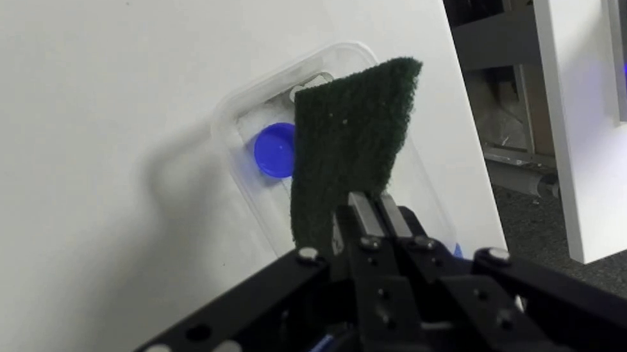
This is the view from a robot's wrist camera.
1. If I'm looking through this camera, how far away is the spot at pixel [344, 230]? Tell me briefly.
Close to 14.9 cm.
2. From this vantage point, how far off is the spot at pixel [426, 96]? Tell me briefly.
It's about 35.3 cm away.
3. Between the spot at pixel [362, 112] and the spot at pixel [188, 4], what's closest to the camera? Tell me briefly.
The spot at pixel [362, 112], it seems.
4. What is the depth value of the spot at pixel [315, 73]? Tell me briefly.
It's about 32.8 cm away.
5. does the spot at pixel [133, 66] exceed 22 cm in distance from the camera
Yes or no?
Yes.
